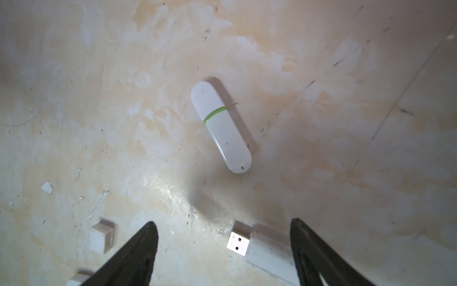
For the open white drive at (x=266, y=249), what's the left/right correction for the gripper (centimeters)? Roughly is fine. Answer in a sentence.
The side offset from the fingertips to the open white drive at (x=266, y=249) works out to 3 centimeters to the right.
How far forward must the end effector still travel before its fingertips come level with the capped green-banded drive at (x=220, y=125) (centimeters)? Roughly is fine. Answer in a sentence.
In the gripper's forward direction, the gap from the tips to the capped green-banded drive at (x=220, y=125) measures 3 centimeters.
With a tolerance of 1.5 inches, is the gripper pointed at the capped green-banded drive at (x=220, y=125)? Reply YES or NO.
NO
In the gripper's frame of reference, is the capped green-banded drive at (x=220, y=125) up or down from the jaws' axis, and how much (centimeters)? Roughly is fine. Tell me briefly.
You'd move 5 centimeters up.
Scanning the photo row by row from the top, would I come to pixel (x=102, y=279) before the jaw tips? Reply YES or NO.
NO.
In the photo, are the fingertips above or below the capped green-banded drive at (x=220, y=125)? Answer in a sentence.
In the photo, the fingertips are below the capped green-banded drive at (x=220, y=125).
